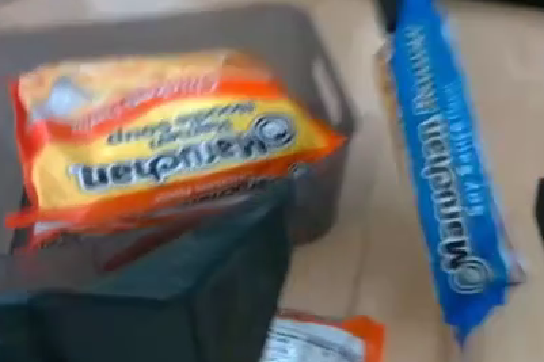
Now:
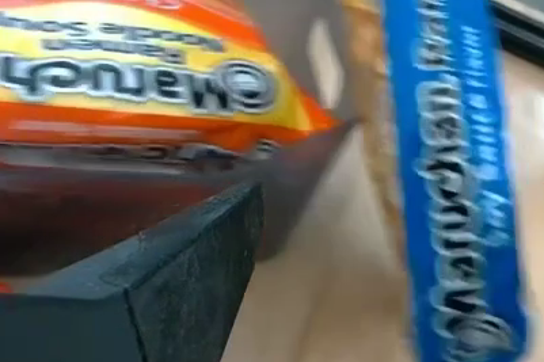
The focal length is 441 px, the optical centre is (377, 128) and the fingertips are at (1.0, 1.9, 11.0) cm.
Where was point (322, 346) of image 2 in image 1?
[371, 285]
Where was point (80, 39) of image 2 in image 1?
[168, 135]
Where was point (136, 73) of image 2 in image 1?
[206, 147]
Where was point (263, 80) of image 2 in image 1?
[284, 123]
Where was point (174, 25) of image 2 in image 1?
[217, 101]
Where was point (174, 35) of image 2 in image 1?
[219, 110]
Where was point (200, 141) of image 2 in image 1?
[255, 176]
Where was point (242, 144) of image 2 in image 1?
[281, 170]
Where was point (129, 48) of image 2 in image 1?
[196, 130]
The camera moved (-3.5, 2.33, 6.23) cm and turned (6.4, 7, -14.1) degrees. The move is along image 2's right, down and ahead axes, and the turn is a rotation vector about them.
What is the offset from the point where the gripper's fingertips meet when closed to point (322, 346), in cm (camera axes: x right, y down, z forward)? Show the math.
In image 1: (371, 285)
Lens distortion: small
Corrected for the turn = (371, 285) rotated by (-6.4, -7, 14.1) degrees = (269, 332)
Shift in x = 269 - 322 = -53 px
Pixels from centre = 269 - 377 = -108 px
Depth = (focal length * move right - pixels from centre * move ahead) / shift = (441 * (-3.5) - (-108) * 6.23) / (-53) = (-1543.5 - (-672.84)) / (-53) = -870.66 / (-53) = 16.4 cm
Right of the camera = (x - centre x) * depth / focal length = (322 - 377) * 16.4 / 441 = -2.0 cm
Down from the camera = (y - centre y) * depth / focal length = (346 - 128) * 16.4 / 441 = 8.1 cm
From the fingertips = (right, down, depth) - fingertips = (-2.0, 8.1, 16.4) - (1.0, 1.9, 11.0) = (-3.0, 6.2, 5.4) cm
Is that point where the fingertips would close? no
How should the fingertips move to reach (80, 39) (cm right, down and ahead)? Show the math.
In image 1: (168, 135)
Lens distortion: small
Corrected for the turn = (168, 135) rotated by (-6.4, -7, 14.1) degrees = (97, 124)
Shift in y = 124 - 39 = 85 px
Pixels from centre = 124 - 128 = -4 px
Depth = (focal length * move down - pixels from centre * move ahead) / shift = (441 * 2.33 - (-4) * 6.23) / 85 = (1027.53 - (-24.92)) / 85 = 1052.45 / 85 = 12.4 cm
Right of the camera = (x - centre x) * depth / focal length = (80 - 377) * 12.4 / 441 = -8.4 cm
Down from the camera = (y - centre y) * depth / focal length = (39 - 128) * 12.4 / 441 = -2.5 cm
From the fingertips = (right, down, depth) - fingertips = (-8.4, -2.5, 12.4) - (1.0, 1.9, 11.0) = (-9.4, -4.4, 1.4) cm
Is that point where the fingertips would close? no
